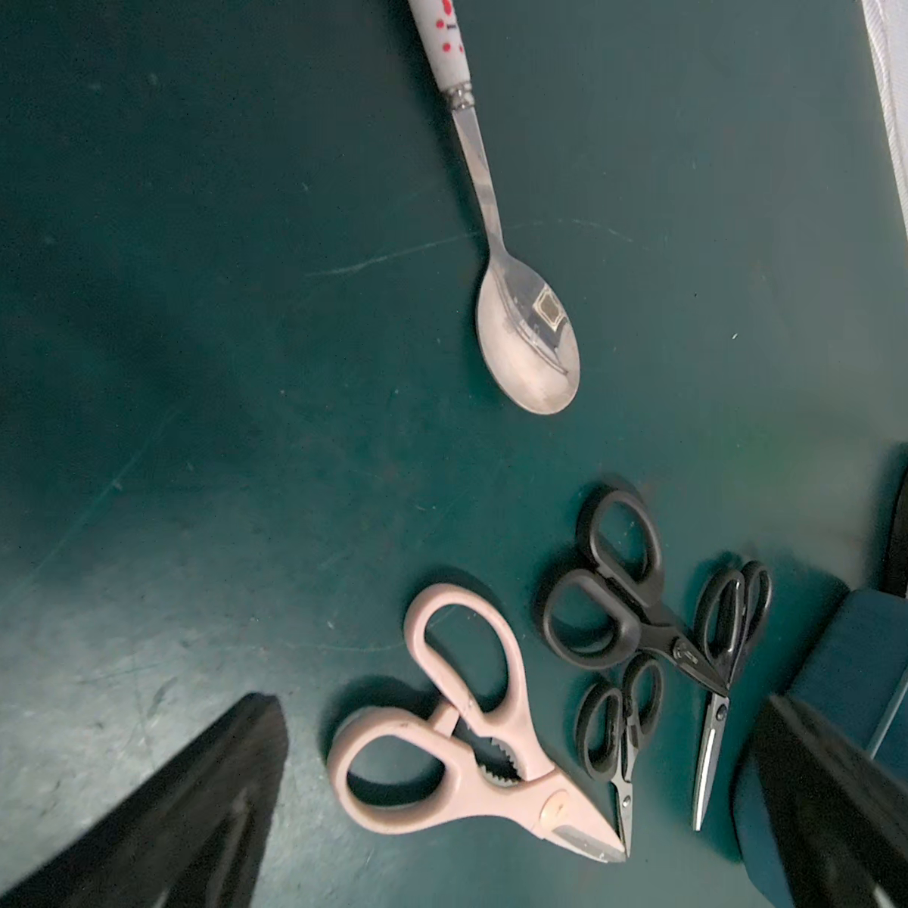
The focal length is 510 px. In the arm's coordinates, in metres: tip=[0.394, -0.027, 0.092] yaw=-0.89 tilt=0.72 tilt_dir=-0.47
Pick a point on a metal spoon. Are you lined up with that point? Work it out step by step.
Metal spoon: pixel (522, 330)
Where the gripper would land if lowered straight down: (358, 573)
Offset right in the picture ≈ 0.052 m
Offset up in the picture ≈ 0.069 m
Picture right, in the arm's axes = (cos(yaw), sin(yaw)) = (cos(-0.89), sin(-0.89)) = (0.629, -0.777)
Picture up, in the arm's axes = (-sin(yaw), cos(yaw)) = (0.777, 0.629)
Move = offset right × picture right + offset up × picture up = 0.052 × (0.629, -0.777) + 0.069 × (0.777, 0.629) = (0.086, 0.003) m
Goal = tip + move = (0.394, -0.027) + (0.086, 0.003) = (0.480, -0.024) m
Length of the move = √(0.086² + 0.003²) = 0.086 m
Lined up (within 0.02 m)? 0.086 ≥ 0.02, so no
